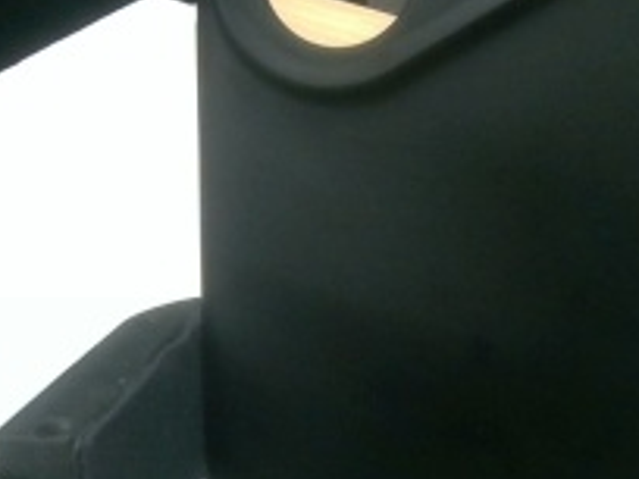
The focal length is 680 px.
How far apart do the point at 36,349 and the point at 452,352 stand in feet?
0.926

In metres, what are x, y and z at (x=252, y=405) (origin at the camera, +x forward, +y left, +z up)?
(0.087, 0.008, -0.021)

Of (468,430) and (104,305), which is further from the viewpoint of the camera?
(104,305)

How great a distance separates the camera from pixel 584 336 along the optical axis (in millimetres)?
75

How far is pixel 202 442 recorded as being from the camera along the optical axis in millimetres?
91

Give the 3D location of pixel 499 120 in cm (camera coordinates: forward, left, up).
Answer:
(7.5, -2.0, 1.3)

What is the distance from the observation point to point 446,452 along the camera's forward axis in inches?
3.17

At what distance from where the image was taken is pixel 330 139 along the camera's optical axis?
8.1 cm

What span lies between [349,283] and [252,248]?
13 millimetres

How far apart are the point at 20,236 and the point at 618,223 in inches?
14.11

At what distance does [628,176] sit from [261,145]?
4.3 cm

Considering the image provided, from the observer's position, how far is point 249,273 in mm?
86

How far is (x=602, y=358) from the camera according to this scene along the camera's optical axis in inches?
2.97

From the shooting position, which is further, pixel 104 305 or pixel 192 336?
pixel 104 305

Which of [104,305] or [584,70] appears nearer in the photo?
[584,70]

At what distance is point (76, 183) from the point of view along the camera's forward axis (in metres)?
0.405

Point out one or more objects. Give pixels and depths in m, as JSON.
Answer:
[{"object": "case", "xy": [496, 223], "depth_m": 0.076}]

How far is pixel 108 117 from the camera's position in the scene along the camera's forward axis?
17.71 inches
